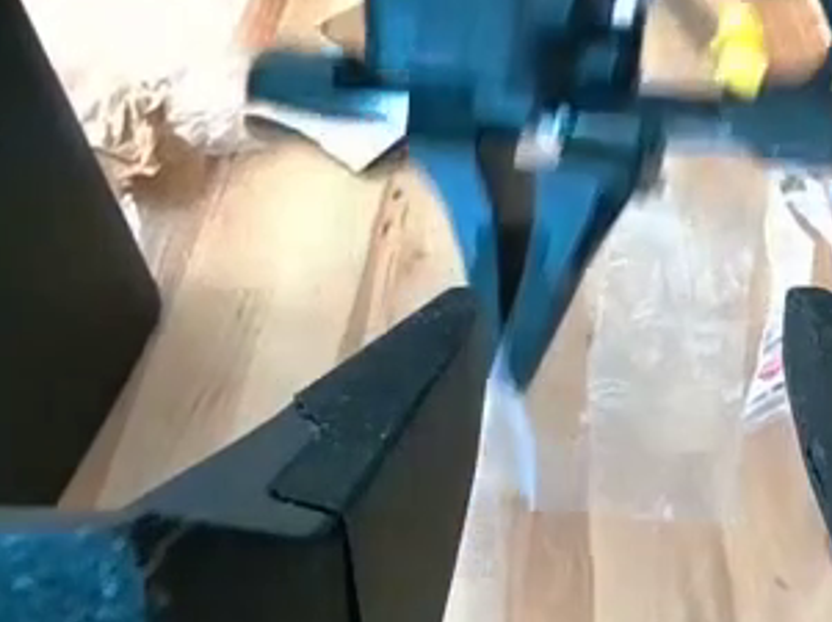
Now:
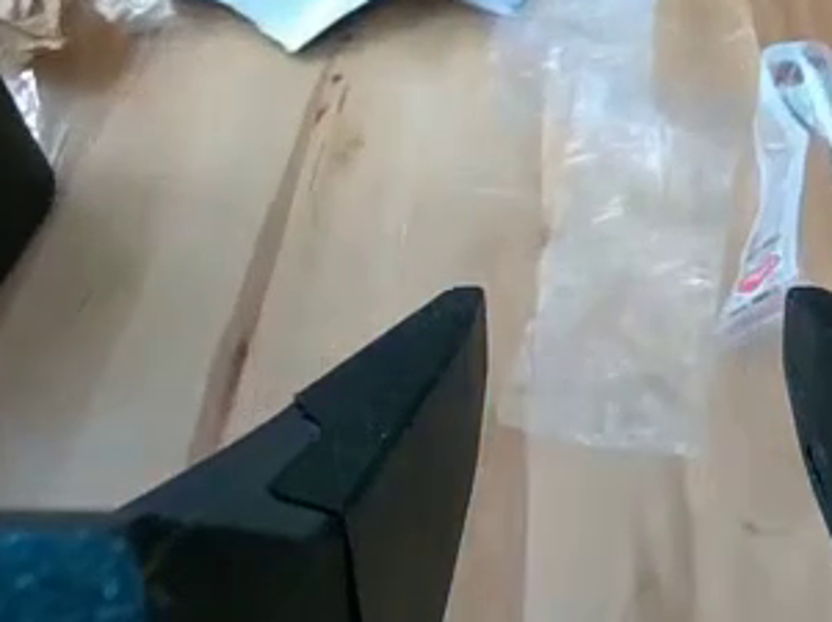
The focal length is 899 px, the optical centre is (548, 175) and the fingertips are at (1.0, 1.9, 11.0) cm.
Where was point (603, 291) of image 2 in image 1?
[644, 381]
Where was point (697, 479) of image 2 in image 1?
[734, 544]
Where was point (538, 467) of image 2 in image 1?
[599, 539]
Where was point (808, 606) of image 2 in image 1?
out of view
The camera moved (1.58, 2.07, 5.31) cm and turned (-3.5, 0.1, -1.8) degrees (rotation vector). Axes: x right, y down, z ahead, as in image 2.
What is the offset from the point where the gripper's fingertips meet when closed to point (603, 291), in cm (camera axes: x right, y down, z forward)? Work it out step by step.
Match in image 1: (644, 381)
Lens distortion: small
Without the rotation = (644, 381) rotated by (3.5, -0.1, 1.8) degrees = (636, 327)
Shift in y = 327 − 291 = 36 px
Pixels from centre = 327 − 175 = 152 px
Depth = (focal length × move down − pixels from centre × move ahead) ÷ shift = (899 × 2.07 − 152 × 5.31) ÷ 36 = (1860.93 − 807.12) ÷ 36 = 1053.81 ÷ 36 = 29.3 cm
Right of the camera = (x − centre x) × depth ÷ focal length = (603 − 548) × 29.3 ÷ 899 = 1.8 cm
Down from the camera = (y − centre y) × depth ÷ focal length = (291 − 175) × 29.3 ÷ 899 = 3.8 cm
Offset = (right, down, depth) − fingertips = (1.8, 3.8, 29.3) − (1.0, 1.9, 11.0) = (0.8, 1.9, 18.3) cm
Would the fingertips close on that exact spot? no
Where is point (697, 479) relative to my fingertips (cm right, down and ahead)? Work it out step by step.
Match in image 1: (734, 544)
Lens distortion: small
Without the rotation = (734, 544) rotated by (3.5, -0.1, 1.8) degrees = (718, 487)
Shift in x = 718 − 697 = 21 px
Pixels from centre = 718 − 548 = 170 px
Depth = (focal length × move right − pixels from centre × move ahead) ÷ shift = (899 × 1.58 − 170 × 5.31) ÷ 21 = (1420.42 − 902.7) ÷ 21 = 517.72 ÷ 21 = 24.7 cm
Right of the camera = (x − centre x) × depth ÷ focal length = (697 − 548) × 24.7 ÷ 899 = 4.1 cm
Down from the camera = (y − centre y) × depth ÷ focal length = (479 − 175) × 24.7 ÷ 899 = 8.4 cm
Offset = (right, down, depth) − fingertips = (4.1, 8.4, 24.7) − (1.0, 1.9, 11.0) = (3.1, 6.5, 13.7) cm
Would the fingertips close on that exact spot? no
